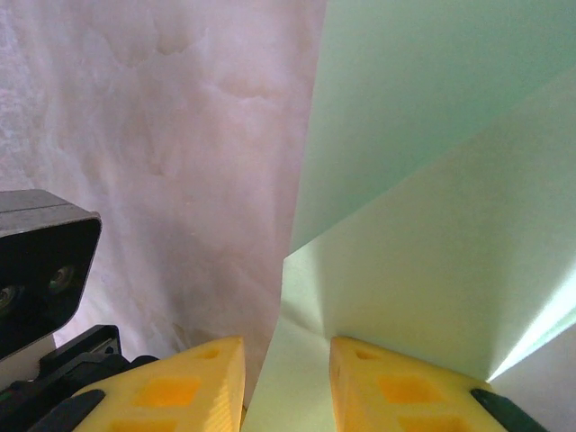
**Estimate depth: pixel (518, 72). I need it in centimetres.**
roughly 5.7 cm

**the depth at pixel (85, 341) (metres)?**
roughly 0.152 m

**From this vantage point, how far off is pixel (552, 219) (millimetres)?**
roughly 58 mm

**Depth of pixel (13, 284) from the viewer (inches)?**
roughly 3.9 in

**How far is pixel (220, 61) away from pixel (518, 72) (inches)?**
roughly 3.0 in

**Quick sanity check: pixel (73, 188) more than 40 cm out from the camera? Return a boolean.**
false

